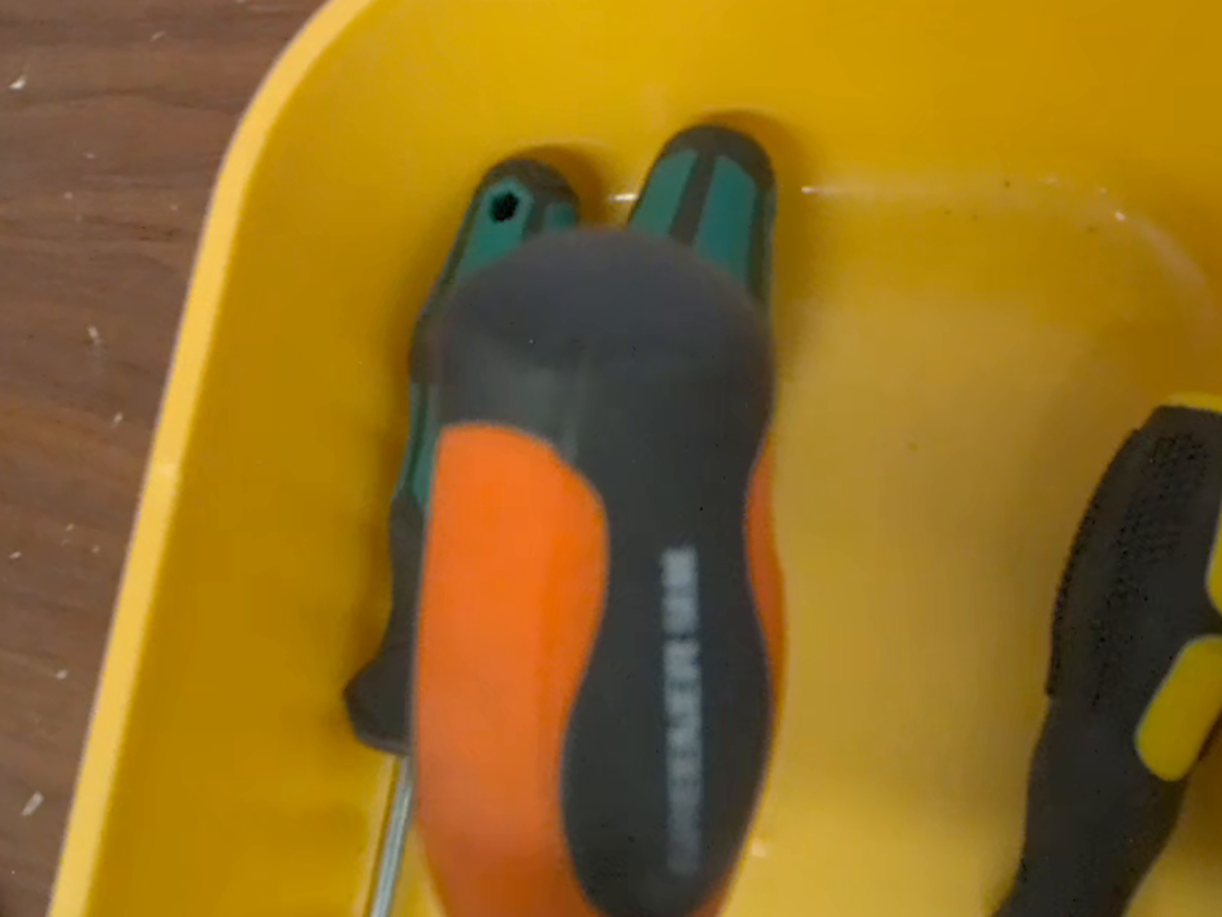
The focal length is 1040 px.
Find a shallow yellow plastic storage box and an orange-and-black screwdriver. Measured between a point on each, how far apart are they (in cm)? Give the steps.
Shallow yellow plastic storage box: at (1166, 126), depth ≈ 15.8 cm
Orange-and-black screwdriver: at (597, 579), depth ≈ 6.4 cm
Gap in the image plane ≈ 10.5 cm
Depth gap = 15.8 - 6.4 = 9.4 cm
Straight-line distance = sqrt(gap in the image plane^2 + depth gap^2) = sqrt(10.5^2 + 9.4^2) = 14.1 cm
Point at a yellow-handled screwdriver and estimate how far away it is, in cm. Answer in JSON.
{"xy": [1177, 559], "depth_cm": 14.3}
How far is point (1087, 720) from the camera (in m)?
0.146
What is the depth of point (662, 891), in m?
0.068
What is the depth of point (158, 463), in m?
0.149
